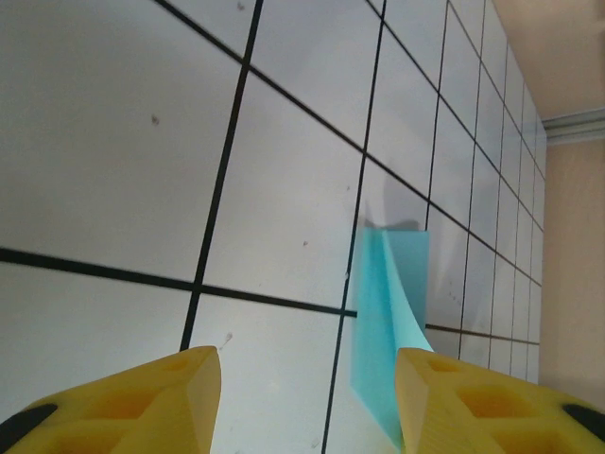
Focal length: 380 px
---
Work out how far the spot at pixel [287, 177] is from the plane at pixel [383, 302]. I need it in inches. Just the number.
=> 5
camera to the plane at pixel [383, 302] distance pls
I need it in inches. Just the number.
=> 10
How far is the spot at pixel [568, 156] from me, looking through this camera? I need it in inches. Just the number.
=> 29
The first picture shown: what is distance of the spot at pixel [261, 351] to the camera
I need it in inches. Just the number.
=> 7
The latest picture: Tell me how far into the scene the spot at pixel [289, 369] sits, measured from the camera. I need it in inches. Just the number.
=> 7
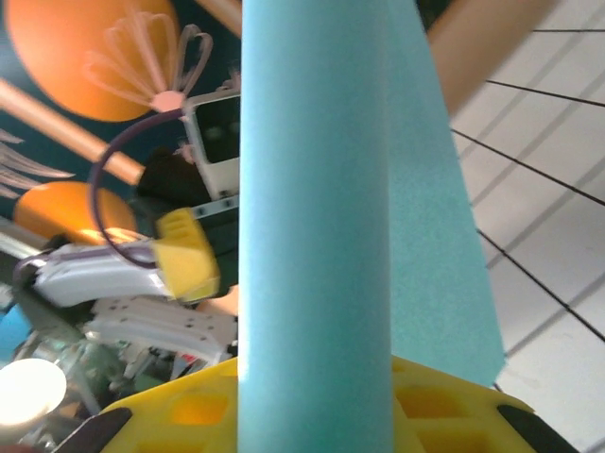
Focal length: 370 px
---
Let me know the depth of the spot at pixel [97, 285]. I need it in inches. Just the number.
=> 17
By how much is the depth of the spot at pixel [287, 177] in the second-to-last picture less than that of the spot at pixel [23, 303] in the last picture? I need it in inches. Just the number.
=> 10
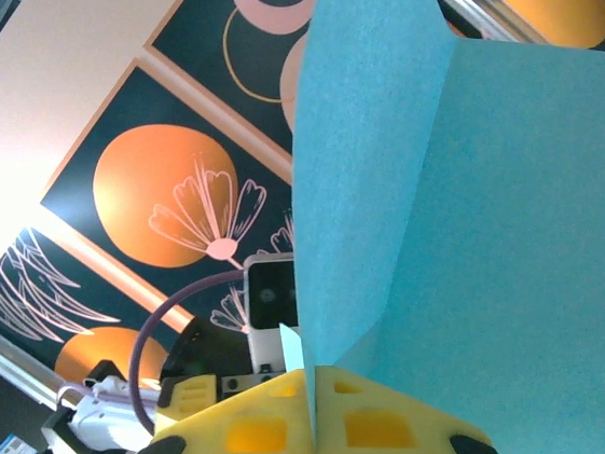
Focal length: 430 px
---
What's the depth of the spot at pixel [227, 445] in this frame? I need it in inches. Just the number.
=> 3
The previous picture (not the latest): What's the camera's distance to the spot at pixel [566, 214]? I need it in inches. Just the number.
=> 16
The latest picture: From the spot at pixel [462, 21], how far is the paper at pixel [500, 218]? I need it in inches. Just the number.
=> 28
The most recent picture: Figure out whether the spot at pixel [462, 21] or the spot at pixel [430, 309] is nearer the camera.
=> spot at pixel [430, 309]
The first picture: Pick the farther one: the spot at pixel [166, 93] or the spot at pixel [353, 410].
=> spot at pixel [353, 410]
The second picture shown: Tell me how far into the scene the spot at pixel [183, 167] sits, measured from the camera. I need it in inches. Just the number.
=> 13
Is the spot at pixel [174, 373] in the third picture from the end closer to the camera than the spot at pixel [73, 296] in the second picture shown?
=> Yes.
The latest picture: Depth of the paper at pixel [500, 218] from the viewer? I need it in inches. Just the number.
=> 6
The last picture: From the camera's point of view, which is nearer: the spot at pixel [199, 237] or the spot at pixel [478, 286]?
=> spot at pixel [478, 286]
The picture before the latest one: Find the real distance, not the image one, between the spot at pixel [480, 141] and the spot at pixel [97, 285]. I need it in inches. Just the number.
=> 23
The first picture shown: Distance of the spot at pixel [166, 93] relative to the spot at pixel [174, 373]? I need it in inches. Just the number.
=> 4
